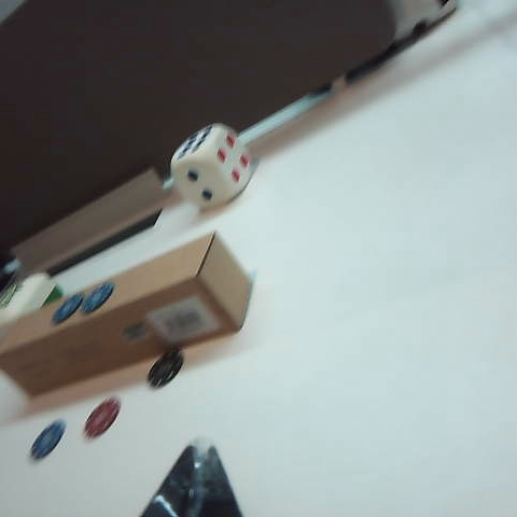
Is the tool tip left of the rectangular box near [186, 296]? Return a boolean.
Answer:
False
How far forward along the gripper's pointing direction does the rectangular box sit relative to the gripper's fingertips in cm? Number only.
Answer:
27.4
